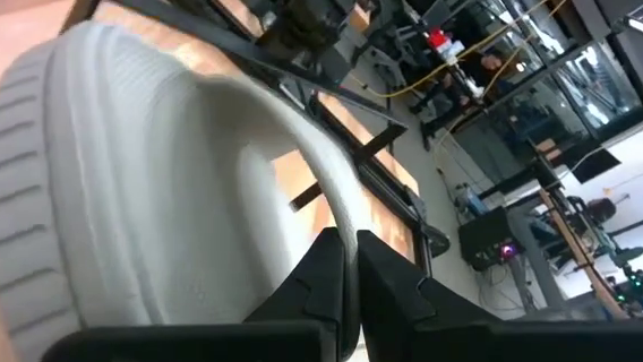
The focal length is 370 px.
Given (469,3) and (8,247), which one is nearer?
(8,247)

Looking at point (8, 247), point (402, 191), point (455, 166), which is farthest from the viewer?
point (455, 166)

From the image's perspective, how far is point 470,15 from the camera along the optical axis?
4.22m

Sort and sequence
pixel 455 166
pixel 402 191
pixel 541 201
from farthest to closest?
pixel 455 166, pixel 541 201, pixel 402 191

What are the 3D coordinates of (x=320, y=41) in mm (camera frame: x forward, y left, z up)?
(486, 1, 185)

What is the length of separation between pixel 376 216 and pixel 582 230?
11.493 feet

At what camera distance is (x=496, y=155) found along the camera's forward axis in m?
4.85

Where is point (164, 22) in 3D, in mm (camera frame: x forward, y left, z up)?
(115, 49, 50)

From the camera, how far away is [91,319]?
0.230 ft

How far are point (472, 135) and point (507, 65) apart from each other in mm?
966

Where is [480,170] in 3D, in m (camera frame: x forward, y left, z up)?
(4.936, -2.137, 0.145)

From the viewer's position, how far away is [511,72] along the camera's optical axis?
4343 millimetres

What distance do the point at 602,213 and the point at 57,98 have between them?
14.760ft

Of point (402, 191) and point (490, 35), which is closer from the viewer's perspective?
point (402, 191)

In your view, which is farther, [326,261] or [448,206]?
[448,206]

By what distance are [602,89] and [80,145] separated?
16.987 ft

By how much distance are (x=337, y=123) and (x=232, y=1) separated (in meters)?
0.27

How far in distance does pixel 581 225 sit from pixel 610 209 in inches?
23.67

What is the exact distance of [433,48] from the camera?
4326mm

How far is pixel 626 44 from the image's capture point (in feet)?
12.49

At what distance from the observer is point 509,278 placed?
133.84 inches

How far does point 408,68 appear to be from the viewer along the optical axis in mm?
4722

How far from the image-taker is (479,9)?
13.649 ft
